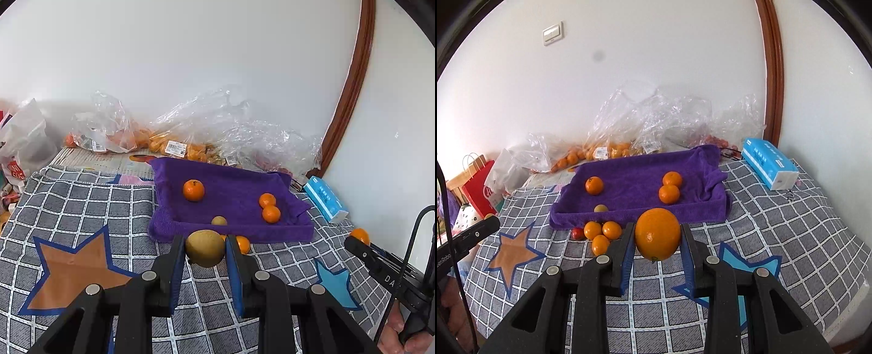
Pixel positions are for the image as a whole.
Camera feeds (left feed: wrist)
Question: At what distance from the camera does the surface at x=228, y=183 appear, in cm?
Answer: I'd say 46.9 cm.

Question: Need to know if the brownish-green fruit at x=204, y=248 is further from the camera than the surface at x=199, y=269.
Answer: Nope

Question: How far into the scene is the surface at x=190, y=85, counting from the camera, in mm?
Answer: 505 mm, roughly.

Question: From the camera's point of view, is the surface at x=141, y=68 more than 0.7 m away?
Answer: Nope

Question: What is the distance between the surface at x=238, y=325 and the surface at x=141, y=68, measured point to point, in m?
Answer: About 0.607 m.

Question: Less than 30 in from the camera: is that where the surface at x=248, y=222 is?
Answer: Yep

